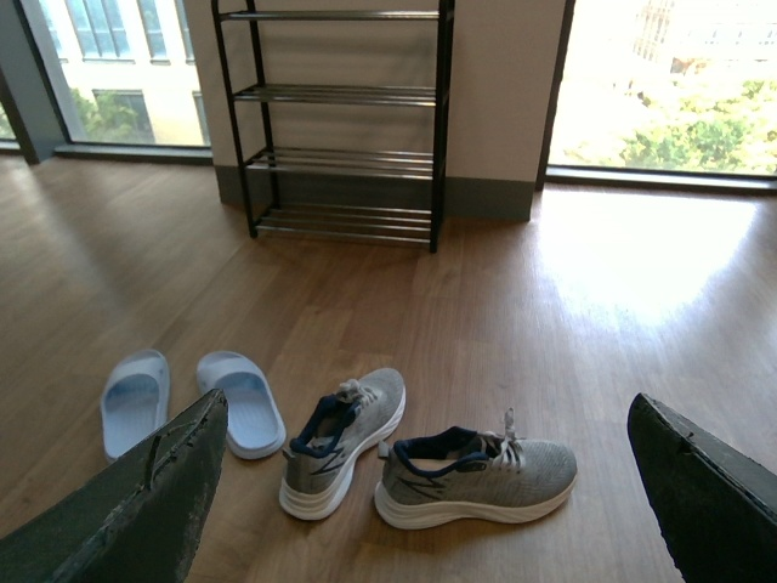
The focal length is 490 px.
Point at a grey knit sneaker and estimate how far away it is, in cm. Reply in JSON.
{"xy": [359, 415], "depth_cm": 66.7}
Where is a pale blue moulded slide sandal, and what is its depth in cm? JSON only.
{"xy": [255, 424], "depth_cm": 71.7}
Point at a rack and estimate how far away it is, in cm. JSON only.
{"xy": [414, 225], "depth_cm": 137.3}
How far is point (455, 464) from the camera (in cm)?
58.2
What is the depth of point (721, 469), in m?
0.076
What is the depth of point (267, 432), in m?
0.708
